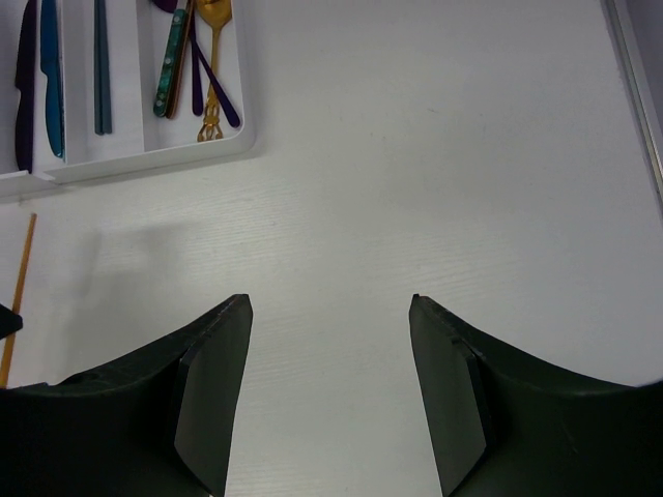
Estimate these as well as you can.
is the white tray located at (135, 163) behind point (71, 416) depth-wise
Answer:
yes
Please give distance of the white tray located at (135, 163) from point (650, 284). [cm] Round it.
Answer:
They're about 49 cm apart.
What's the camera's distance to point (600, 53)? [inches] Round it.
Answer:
Looks like 15 in.
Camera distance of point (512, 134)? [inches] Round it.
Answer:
Somewhere near 15 in.
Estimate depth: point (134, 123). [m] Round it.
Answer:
Around 0.42 m.
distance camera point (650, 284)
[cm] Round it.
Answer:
35 cm from the camera.
